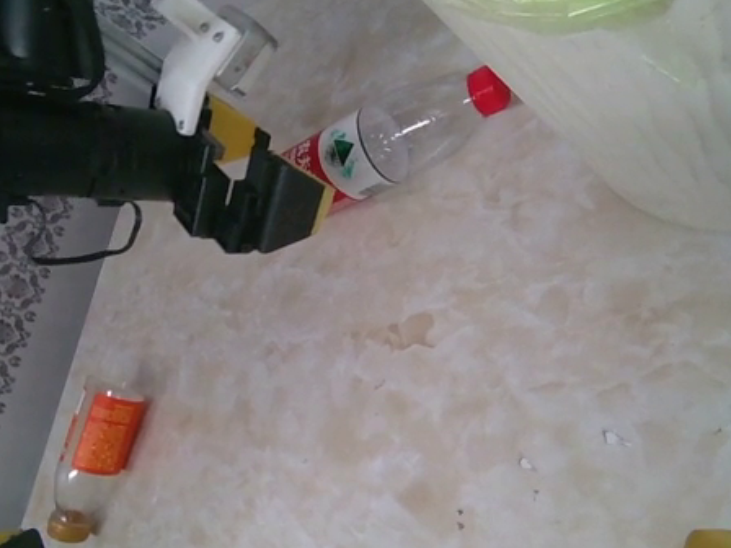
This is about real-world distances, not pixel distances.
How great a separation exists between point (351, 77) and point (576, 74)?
40.5cm

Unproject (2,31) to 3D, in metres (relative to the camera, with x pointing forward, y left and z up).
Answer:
(0.315, 0.176, 0.117)

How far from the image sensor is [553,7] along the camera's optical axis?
18.9cm

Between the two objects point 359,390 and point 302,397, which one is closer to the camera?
point 359,390

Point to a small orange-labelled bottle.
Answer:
(98, 444)

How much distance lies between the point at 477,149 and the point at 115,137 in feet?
0.826

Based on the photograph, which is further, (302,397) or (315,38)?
(315,38)

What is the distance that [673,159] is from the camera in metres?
0.278

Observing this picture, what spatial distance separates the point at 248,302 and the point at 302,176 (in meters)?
0.230

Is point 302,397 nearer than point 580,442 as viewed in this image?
No

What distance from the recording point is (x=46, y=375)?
81.5 centimetres

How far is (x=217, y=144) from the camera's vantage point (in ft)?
1.260

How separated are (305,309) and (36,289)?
46.7 cm

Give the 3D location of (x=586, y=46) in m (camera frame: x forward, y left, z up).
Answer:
(0.217, -0.073, 0.075)

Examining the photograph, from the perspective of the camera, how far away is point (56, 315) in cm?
83.3

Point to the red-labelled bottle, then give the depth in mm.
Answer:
(384, 134), 487 mm

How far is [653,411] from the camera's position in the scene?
0.332 m

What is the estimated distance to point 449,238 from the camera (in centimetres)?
46.5

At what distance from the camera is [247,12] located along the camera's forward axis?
31.79 inches
